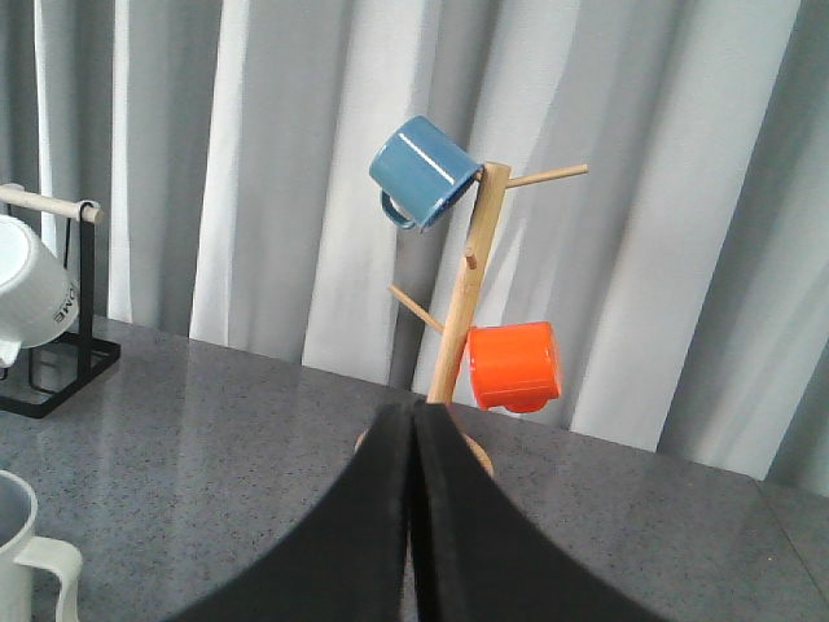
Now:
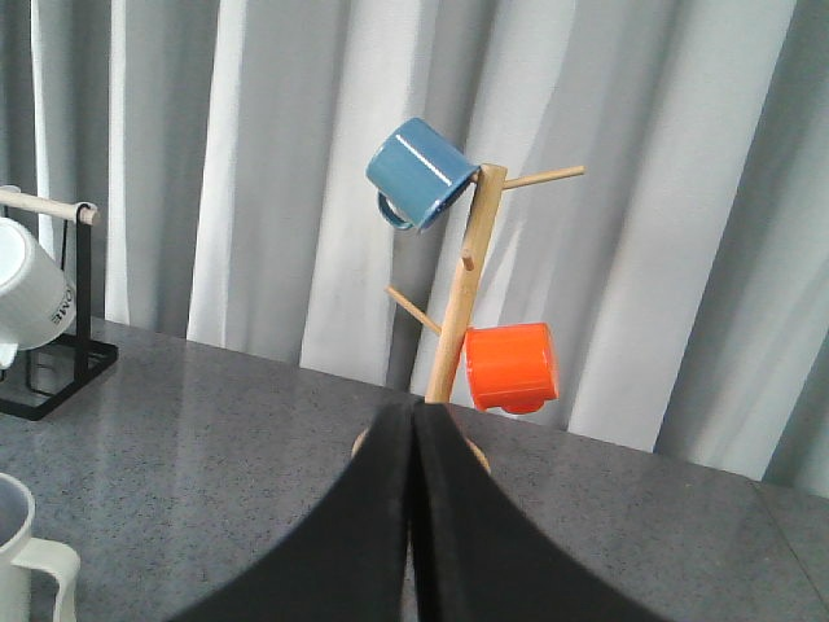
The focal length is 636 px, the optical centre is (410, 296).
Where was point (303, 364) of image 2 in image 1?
[306, 363]
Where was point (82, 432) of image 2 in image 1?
[84, 430]
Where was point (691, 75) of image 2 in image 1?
[695, 74]
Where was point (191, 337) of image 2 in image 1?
[193, 336]
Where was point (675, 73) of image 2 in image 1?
[679, 71]
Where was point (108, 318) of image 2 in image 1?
[111, 316]
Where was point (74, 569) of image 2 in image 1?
[76, 568]
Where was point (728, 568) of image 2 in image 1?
[731, 568]
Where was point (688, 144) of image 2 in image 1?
[692, 143]
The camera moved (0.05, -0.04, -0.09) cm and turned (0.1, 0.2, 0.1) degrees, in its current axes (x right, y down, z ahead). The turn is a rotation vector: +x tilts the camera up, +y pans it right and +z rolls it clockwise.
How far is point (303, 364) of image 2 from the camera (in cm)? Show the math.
Match in image 1: (306, 363)
Lens distortion: small
Corrected for the turn = (306, 363) rotated by (-0.1, -0.2, -0.1) degrees = (304, 364)
Parallax in x = 304 - 303 = 1 px, too small to triangulate
Depth ≈ 74.1 cm
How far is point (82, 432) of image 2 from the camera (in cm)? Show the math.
Match in image 1: (84, 430)
Lens distortion: small
Corrected for the turn = (84, 430) rotated by (-0.1, -0.2, -0.1) degrees = (81, 432)
Parallax in x = 81 - 82 = -1 px, too small to triangulate
Depth ≈ 54.9 cm
